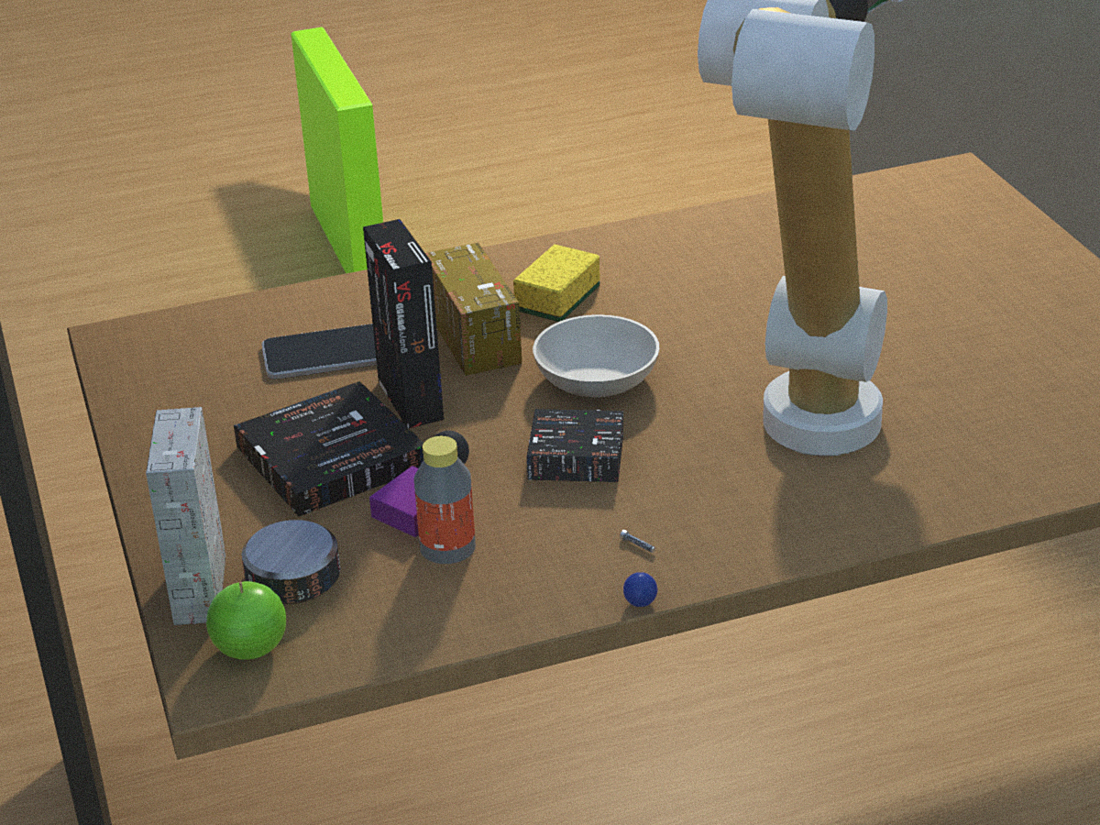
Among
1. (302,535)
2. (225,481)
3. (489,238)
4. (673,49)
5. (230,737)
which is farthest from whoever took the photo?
(673,49)

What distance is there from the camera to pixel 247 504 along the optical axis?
1.84 m

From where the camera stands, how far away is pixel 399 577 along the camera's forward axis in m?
1.74

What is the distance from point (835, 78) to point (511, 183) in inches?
86.22

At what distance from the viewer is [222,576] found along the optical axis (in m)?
1.74

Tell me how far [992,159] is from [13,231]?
1795 millimetres

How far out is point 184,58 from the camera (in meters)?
4.25

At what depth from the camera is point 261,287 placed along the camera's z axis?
340.1 centimetres

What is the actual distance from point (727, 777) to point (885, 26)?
1102 mm

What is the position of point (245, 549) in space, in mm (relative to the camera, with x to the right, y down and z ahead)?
(-270, 122, 1723)

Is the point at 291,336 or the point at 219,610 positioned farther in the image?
the point at 291,336

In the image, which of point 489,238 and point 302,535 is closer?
point 302,535

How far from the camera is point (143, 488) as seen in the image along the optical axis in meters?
1.87

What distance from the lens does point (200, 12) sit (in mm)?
4473

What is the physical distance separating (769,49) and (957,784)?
1123 mm

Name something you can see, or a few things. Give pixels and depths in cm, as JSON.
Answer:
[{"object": "bolt", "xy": [635, 541], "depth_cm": 176.0}, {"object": "box", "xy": [186, 512], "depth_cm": 162.7}]

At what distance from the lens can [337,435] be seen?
188.0 centimetres

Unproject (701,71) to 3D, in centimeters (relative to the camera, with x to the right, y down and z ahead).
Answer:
(13.6, -30.4, 173.5)
